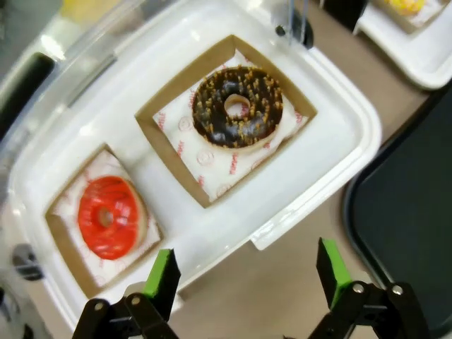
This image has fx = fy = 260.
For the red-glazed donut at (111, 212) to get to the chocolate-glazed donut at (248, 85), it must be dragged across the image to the right.
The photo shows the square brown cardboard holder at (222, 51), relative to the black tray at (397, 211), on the left.
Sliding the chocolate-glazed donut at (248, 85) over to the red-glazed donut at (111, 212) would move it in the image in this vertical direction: down.
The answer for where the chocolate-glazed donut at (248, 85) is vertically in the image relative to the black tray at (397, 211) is up.
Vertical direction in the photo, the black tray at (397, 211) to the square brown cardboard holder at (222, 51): up.
